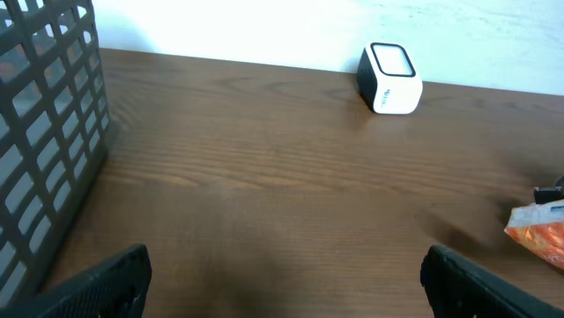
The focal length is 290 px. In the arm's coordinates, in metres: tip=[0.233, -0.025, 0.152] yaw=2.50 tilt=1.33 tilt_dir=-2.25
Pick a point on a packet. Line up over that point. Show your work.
Packet: pixel (539, 231)
Where the gripper would land: below the image
Error right in the image ≈ 0.247 m
Error up in the image ≈ 0.102 m
Image right, in the arm's axes = (cos(yaw), sin(yaw)) = (cos(2.50), sin(2.50)) = (-0.801, 0.598)
Image up, in the arm's axes = (-sin(yaw), cos(yaw)) = (-0.598, -0.801)
Move = error right × image right + error up × image up = 0.247 × (-0.801, 0.598) + 0.102 × (-0.598, -0.801) = (-0.259, 0.066) m
Target = tip + move = (0.233, -0.025) + (-0.259, 0.066) = (-0.026, 0.041) m
Distance to move = √((-0.259)² + 0.066²) = 0.267 m
Lined up already (within 0.02 m)? 0.267 ≥ 0.02, so no
